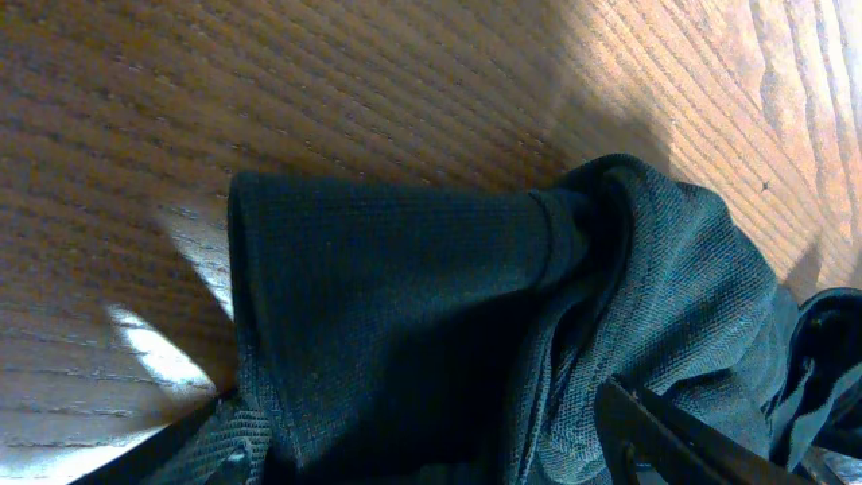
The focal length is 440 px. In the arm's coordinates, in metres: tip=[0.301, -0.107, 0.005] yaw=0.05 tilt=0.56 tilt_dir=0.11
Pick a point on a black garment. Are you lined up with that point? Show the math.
Black garment: at (445, 309)
Spot straight below the gripper: (419, 384)
Offset right in the image ≈ 0.006 m
Offset up in the image ≈ 0.019 m
Image right, in the arm's axes = (cos(yaw), sin(yaw)) = (cos(0.05), sin(0.05)) = (0.999, 0.050)
Image up, in the arm's axes = (-sin(yaw), cos(yaw)) = (-0.050, 0.999)
Move = offset right * image right + offset up * image up = 0.006 * (0.999, 0.050) + 0.019 * (-0.050, 0.999) = (0.005, 0.019) m
New position = tip + move = (0.301, -0.107) + (0.005, 0.019) = (0.306, -0.088) m
Length of the move = sqrt(0.005^2 + 0.019^2) = 0.01965 m
Lined up (within 0.02 m)? 0.01965 < 0.02, so yes
